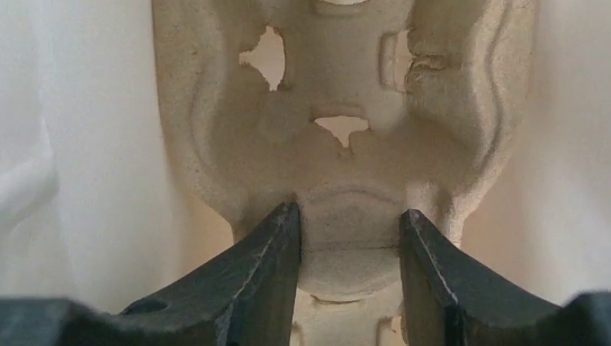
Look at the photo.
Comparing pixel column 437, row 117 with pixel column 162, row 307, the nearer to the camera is pixel column 162, row 307.
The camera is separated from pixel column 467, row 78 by 13.2 cm.
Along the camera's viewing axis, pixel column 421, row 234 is 11.1 cm out.
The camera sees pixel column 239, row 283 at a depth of 8.6 cm.
